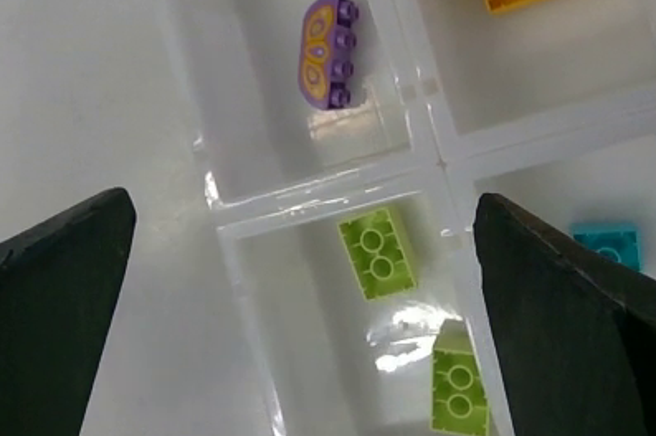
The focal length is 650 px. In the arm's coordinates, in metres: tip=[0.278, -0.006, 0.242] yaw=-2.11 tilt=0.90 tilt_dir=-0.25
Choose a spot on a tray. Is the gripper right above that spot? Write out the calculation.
Tray: at (435, 167)
Going straight down, the gripper lands at: (430, 161)
Offset right in the image ≈ 0.002 m
Offset up in the image ≈ -0.003 m
Image right, in the arm's axes = (cos(yaw), sin(yaw)) = (cos(-2.11), sin(-2.11)) = (-0.513, -0.858)
Image up, in the arm's axes = (-sin(yaw), cos(yaw)) = (0.858, -0.513)
Move = offset right · image right + offset up · image up = 0.002 · (-0.513, -0.858) + (-0.003) · (0.858, -0.513) = (-0.004, 0.000) m
New position = tip + move = (0.278, -0.006) + (-0.004, 0.000) = (0.274, -0.006) m
Length of the move = √((-0.004)² + 0.000²) = 0.004 m
Lined up (within 0.02 m)? 0.004 < 0.02, so yes
